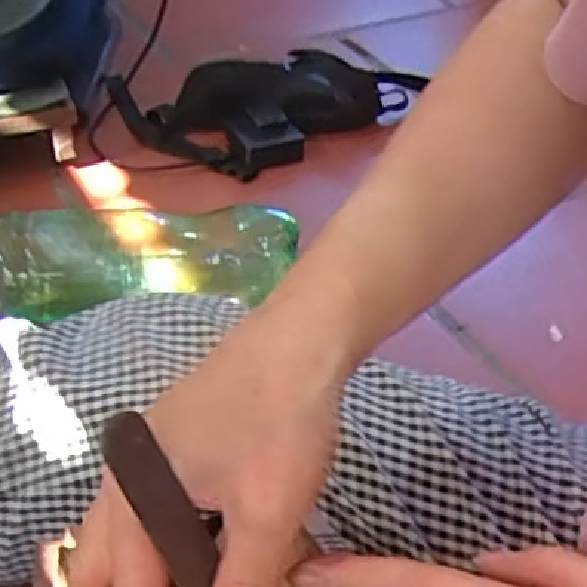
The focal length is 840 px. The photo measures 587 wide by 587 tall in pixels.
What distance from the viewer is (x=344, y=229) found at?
31.0 cm

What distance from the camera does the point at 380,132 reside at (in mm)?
1098

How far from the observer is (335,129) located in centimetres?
106.5

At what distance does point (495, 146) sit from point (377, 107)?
78.2 centimetres

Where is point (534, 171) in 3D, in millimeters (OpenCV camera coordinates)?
(96, -49, 339)

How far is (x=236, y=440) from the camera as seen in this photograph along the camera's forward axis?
26.5 centimetres

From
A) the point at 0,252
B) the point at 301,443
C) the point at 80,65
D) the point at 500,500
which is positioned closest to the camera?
the point at 301,443

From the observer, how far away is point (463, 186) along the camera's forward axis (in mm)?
322

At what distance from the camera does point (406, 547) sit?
398 millimetres

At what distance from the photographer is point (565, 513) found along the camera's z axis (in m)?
0.40

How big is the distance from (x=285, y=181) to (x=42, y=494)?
1.996 feet

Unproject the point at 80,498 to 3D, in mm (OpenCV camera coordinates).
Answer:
(-120, 116, 468)

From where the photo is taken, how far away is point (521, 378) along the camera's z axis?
80.7 centimetres

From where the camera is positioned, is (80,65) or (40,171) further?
(80,65)

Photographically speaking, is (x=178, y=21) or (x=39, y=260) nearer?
(x=39, y=260)

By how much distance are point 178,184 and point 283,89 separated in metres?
0.18

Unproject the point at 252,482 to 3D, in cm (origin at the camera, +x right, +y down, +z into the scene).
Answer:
(-1.3, 6.0, 26.2)

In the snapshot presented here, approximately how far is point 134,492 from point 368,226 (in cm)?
12.6

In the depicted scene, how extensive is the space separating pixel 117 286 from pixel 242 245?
0.12 meters

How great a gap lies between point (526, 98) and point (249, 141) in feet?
2.20

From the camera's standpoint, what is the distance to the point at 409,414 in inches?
17.39

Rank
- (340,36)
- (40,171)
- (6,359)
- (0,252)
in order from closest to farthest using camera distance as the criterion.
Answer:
(6,359) → (0,252) → (40,171) → (340,36)

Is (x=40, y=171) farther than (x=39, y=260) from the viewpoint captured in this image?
Yes
